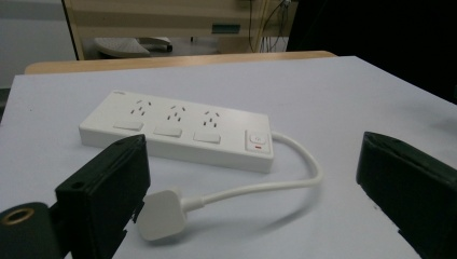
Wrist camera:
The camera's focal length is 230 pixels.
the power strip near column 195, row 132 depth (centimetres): 27.0
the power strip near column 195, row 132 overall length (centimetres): 20.9
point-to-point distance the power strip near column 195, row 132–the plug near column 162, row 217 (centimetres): 11.2
